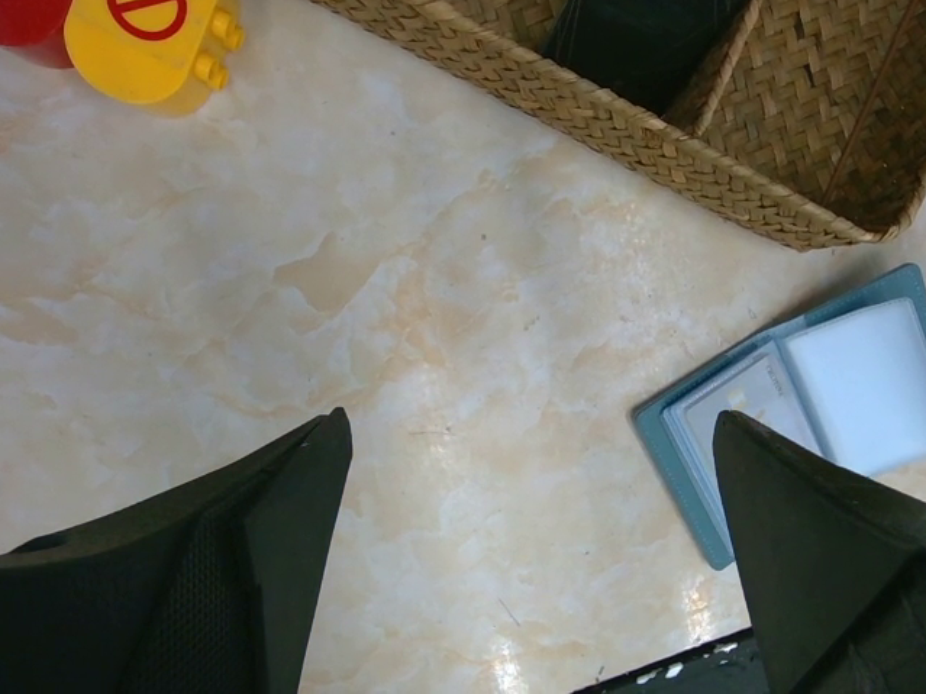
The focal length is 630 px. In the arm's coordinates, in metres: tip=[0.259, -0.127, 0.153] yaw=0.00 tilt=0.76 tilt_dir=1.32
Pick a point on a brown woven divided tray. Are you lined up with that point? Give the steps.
Brown woven divided tray: at (823, 100)
Spot straight below the gripper: (459, 347)
Gap right in the image ≈ 0.176 m
Gap up in the image ≈ 0.116 m
Image right, in the arm's axes = (cos(yaw), sin(yaw)) = (cos(0.00), sin(0.00)) = (1.000, 0.000)
Image up, in the arm's axes = (-sin(yaw), cos(yaw)) = (0.000, 1.000)
Move = gap right · image right + gap up · image up = 0.176 · (1.000, 0.000) + 0.116 · (0.000, 1.000) = (0.176, 0.116) m
Goal = tip + move = (0.259, -0.127) + (0.176, 0.116) = (0.435, -0.011) m
Length of the move = √(0.176² + 0.116²) = 0.211 m
Lined up (within 0.02 m)? 0.211 ≥ 0.02, so no
